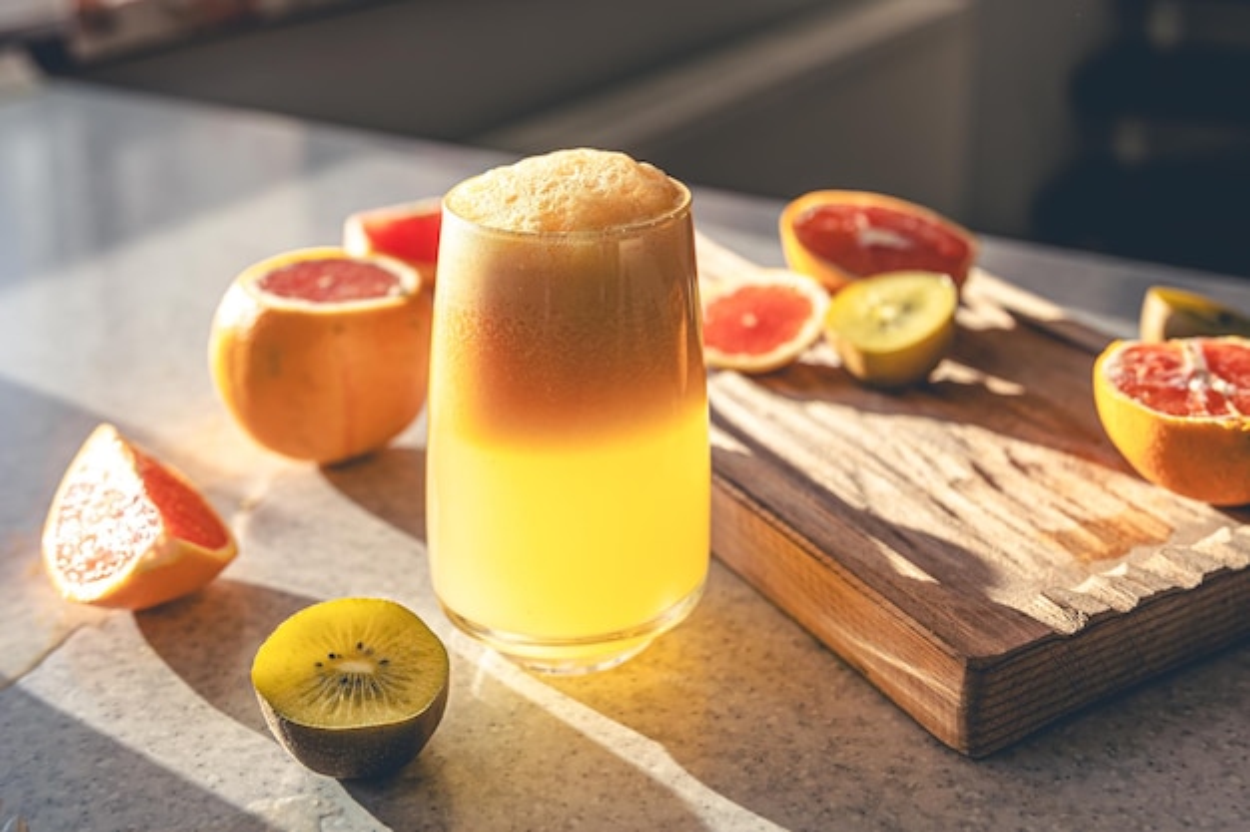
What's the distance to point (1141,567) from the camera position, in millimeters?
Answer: 605 millimeters
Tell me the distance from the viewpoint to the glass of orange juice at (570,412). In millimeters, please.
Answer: 577 millimeters
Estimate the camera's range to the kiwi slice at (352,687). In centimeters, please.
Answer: 57.2 centimeters
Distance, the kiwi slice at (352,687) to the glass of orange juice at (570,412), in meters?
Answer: 0.085 meters
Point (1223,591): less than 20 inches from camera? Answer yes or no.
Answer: no
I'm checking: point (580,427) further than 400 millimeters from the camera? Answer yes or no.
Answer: yes
